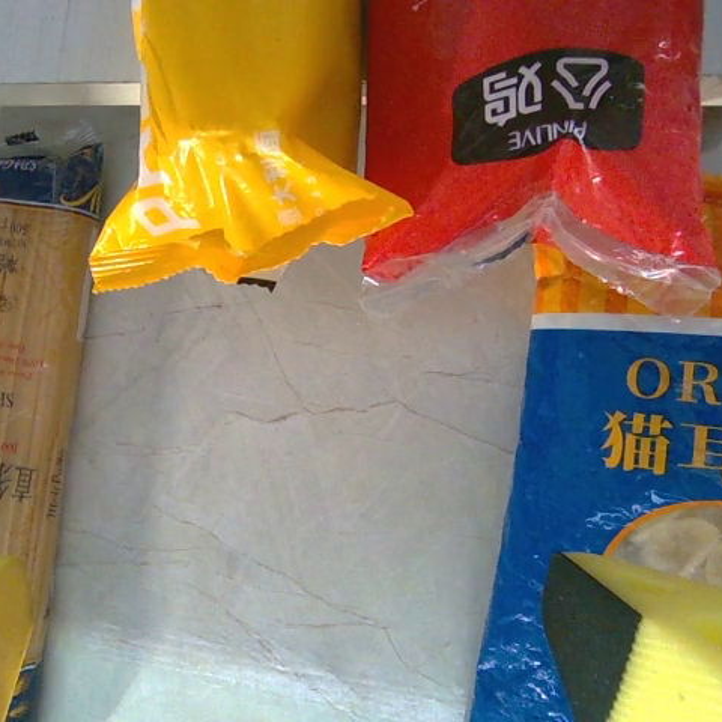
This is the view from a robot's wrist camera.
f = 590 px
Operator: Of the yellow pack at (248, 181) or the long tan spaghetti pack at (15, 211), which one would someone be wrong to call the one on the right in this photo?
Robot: The long tan spaghetti pack.
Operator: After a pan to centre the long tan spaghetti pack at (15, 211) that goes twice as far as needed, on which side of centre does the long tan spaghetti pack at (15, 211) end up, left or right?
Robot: Right.
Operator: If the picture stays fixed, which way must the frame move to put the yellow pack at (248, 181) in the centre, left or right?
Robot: Left.
